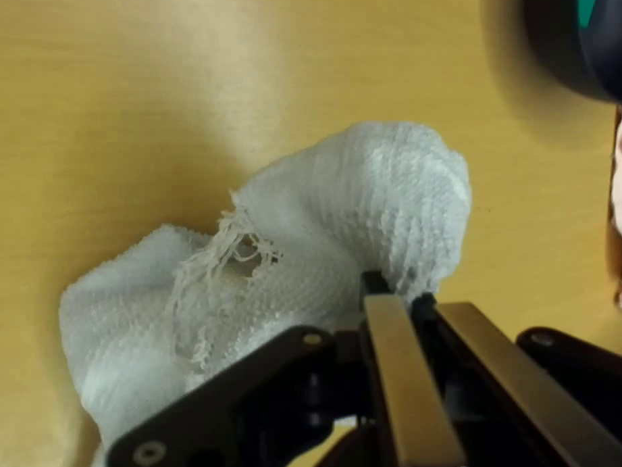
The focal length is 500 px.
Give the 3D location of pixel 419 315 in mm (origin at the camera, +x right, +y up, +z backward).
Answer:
(32, -25, -149)

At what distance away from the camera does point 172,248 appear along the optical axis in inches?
11.09

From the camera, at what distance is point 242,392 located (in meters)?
0.095

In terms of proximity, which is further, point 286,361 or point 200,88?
point 200,88

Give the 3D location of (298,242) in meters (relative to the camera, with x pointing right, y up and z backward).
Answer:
(-0.005, -0.004, -0.183)

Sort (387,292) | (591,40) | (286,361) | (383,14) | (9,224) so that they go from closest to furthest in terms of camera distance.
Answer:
(286,361), (387,292), (9,224), (383,14), (591,40)

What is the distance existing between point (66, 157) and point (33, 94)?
3.5cm

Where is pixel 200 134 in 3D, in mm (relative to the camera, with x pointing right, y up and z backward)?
(-66, 60, -296)

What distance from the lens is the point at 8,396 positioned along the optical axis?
0.913 feet

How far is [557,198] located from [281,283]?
0.373m

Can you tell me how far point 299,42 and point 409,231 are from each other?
0.663ft

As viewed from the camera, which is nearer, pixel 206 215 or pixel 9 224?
pixel 9 224

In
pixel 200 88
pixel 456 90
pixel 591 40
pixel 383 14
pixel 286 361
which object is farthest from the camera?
pixel 591 40

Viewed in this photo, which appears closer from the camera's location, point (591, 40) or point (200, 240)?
point (200, 240)

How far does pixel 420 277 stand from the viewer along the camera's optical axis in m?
0.152

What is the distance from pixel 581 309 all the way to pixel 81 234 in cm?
48.4

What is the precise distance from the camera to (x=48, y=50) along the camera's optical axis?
0.251 meters

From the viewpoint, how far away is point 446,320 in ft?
0.433

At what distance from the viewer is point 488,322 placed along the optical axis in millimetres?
131

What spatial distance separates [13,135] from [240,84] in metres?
0.126

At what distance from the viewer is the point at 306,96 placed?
32.3cm

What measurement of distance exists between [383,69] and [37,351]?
0.924ft

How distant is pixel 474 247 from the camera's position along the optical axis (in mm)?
427
